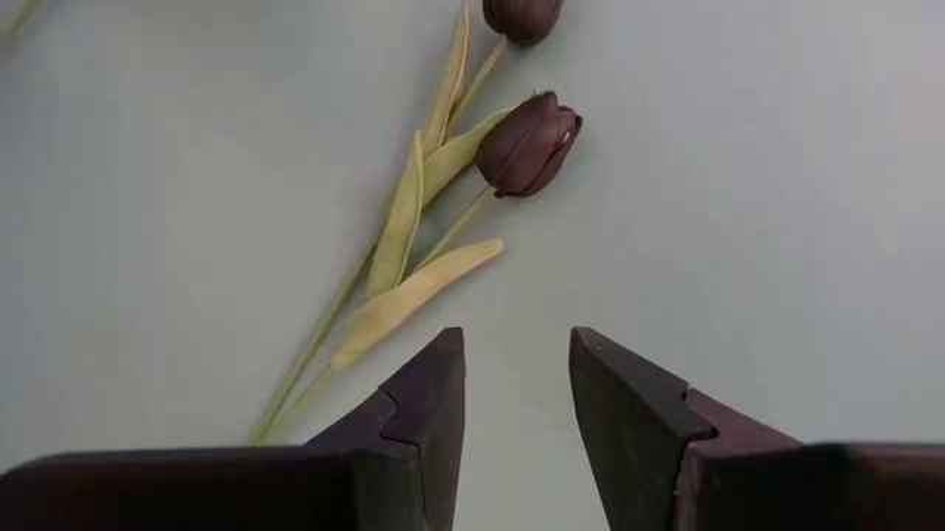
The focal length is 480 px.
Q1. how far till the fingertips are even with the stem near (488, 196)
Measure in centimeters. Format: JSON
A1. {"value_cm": 11.3}

